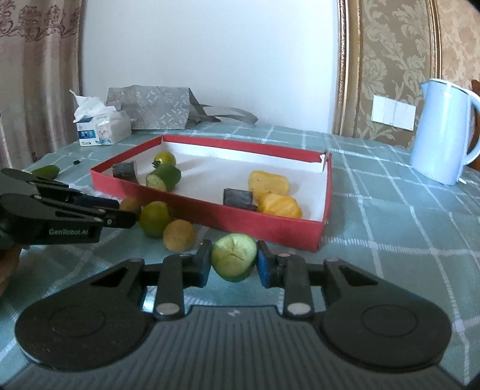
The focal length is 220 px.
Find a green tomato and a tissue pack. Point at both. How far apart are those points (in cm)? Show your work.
Green tomato: pixel (164, 157), depth ≈ 32.8 cm
Tissue pack: pixel (102, 129), depth ≈ 48.4 cm
Difference in the image plane ≈ 25.0 cm
Depth difference = 48.4 - 32.8 = 15.6 cm
Total distance = √(difference in the image plane² + depth difference²) = √(25.0² + 15.6²) = 29.5 cm
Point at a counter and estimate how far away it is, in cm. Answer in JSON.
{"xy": [390, 228], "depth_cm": 22.5}
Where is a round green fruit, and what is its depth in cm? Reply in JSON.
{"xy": [155, 218], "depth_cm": 20.5}
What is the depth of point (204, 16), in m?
0.69
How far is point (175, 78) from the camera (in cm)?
83.4
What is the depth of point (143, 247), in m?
0.20
